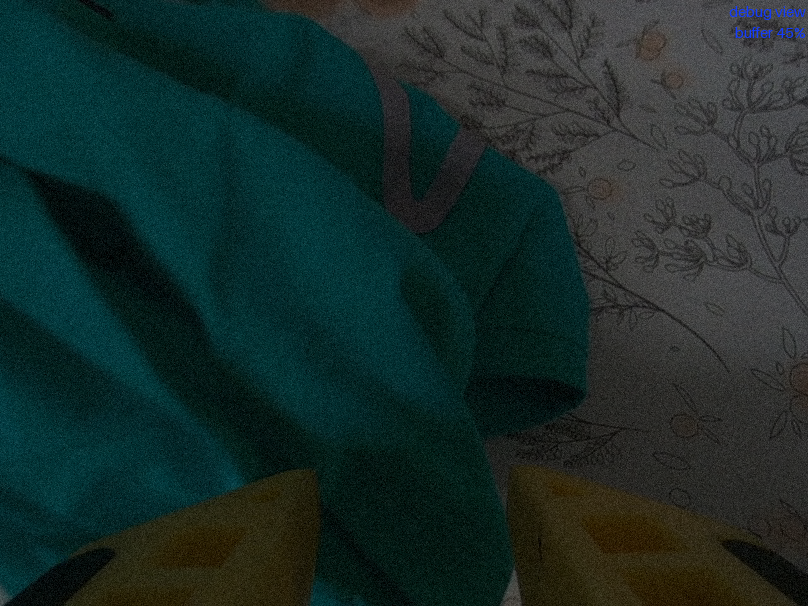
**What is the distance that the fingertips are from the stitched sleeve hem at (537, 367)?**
About 7.6 cm.

